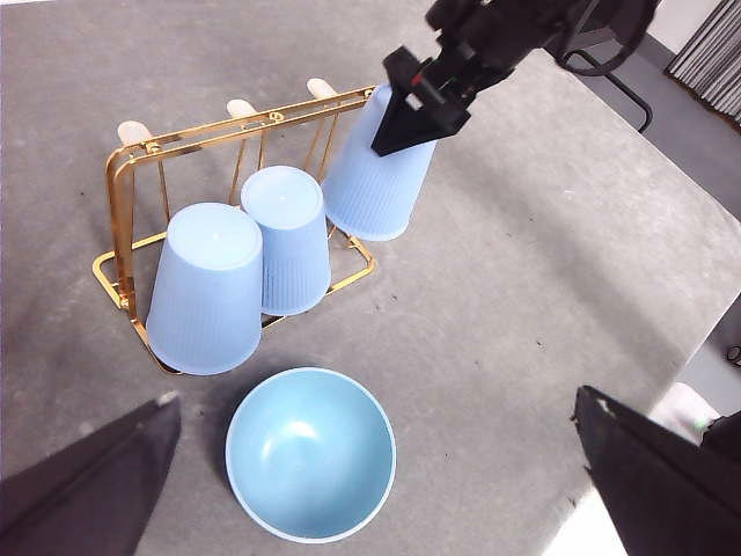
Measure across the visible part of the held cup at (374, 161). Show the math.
Real size ≈ 7.1 cm
Edge pixels: (341, 148), (423, 181)
Size in pixels = √((423 − 341)² + (181 − 148)²) = 88 px
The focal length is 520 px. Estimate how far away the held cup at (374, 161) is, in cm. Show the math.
Depth = focal length × real size ÷ size in pixels = 520 × 7.1 ÷ 88 = 42.0 cm
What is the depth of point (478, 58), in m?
0.338
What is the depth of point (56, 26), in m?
0.610
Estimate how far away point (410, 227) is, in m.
0.614
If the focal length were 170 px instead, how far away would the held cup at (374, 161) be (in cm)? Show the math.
Depth = focal length × real size ÷ size in pixels = 170 × 7.1 ÷ 88 = 13.7 cm
